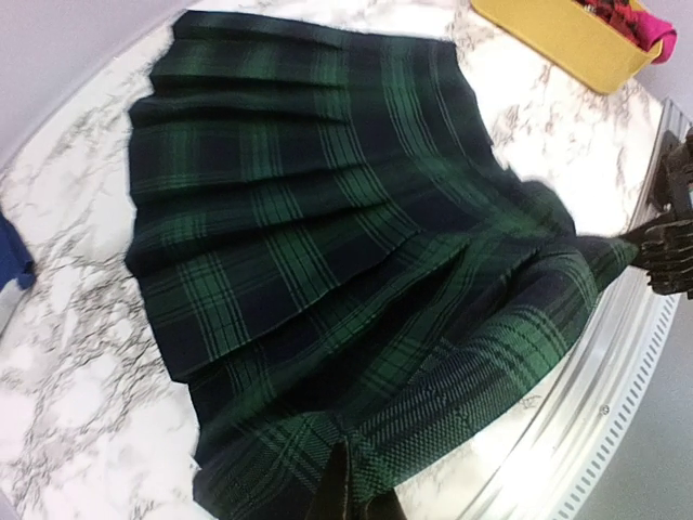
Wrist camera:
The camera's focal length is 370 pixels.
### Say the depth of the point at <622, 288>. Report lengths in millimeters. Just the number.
356

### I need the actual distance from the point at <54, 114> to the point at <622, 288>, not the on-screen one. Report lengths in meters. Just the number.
0.788

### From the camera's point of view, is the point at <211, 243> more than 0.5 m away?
No.

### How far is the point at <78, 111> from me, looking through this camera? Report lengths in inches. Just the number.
14.6

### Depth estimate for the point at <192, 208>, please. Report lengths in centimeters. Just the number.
32.2

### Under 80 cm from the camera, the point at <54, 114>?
Yes.

